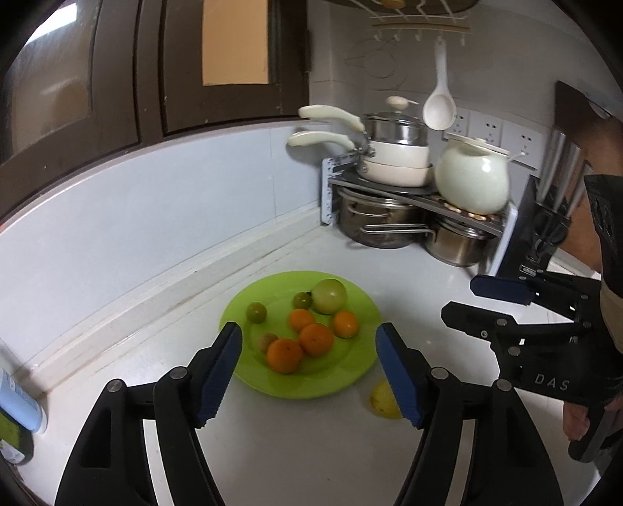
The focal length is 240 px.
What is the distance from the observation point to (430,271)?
0.435m

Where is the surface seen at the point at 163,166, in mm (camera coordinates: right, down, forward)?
(-207, -140, 275)

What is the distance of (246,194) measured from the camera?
1.351 feet

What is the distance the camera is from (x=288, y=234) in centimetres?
51.4

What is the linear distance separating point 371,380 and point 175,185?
37.8cm

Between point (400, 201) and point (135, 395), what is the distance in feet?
1.529

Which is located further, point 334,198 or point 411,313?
point 334,198

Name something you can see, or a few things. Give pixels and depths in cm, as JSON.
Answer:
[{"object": "rack", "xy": [402, 194], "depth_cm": 41.6}]

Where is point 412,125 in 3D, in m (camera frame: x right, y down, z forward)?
(0.203, -0.272, 0.378)

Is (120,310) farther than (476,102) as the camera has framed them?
No

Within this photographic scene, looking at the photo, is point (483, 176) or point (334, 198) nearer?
point (483, 176)

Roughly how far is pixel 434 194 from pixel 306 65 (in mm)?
426

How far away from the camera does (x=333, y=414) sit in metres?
0.224

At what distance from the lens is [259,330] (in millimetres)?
320

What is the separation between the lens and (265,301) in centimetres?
36.3

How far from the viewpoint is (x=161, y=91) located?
257 mm

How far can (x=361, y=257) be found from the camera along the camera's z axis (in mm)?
477

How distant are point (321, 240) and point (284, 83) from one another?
38.1 centimetres
